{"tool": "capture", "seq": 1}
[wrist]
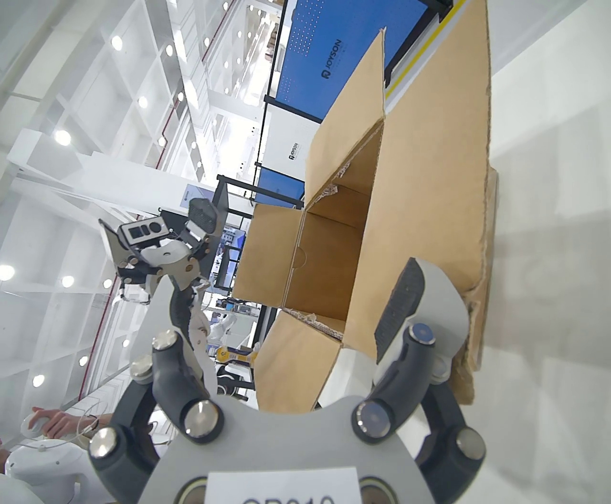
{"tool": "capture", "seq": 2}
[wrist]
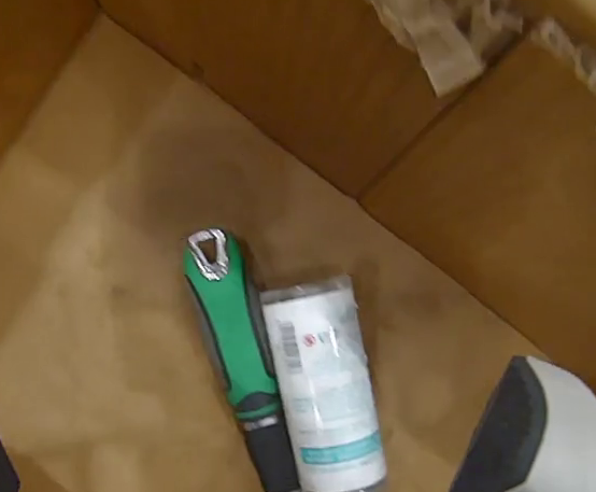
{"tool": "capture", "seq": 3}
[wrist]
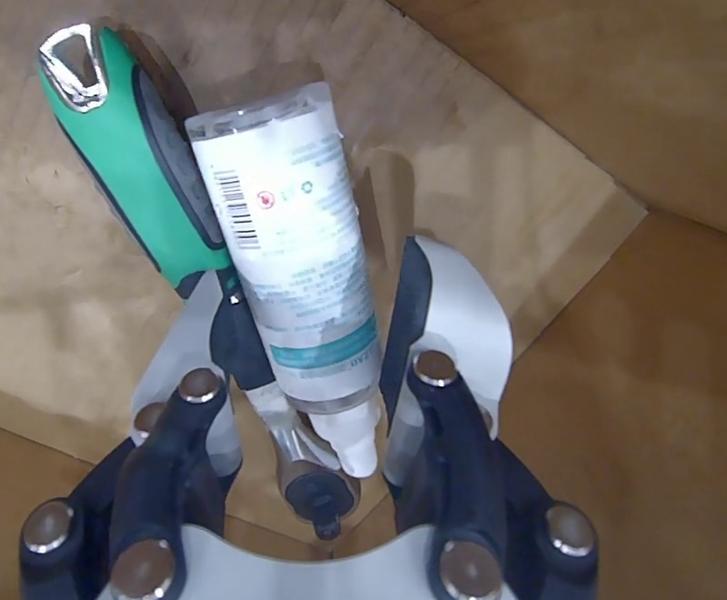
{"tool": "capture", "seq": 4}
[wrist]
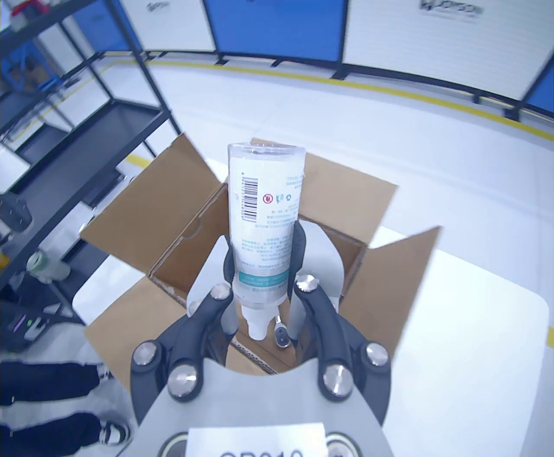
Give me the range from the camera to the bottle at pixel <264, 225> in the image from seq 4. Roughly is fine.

11 cm

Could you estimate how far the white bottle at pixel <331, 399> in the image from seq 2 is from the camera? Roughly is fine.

21 cm

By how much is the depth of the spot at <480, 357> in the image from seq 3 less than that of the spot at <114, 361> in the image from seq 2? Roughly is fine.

15 cm

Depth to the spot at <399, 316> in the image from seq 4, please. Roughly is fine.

19 cm

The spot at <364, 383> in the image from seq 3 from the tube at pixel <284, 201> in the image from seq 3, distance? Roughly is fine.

6 cm

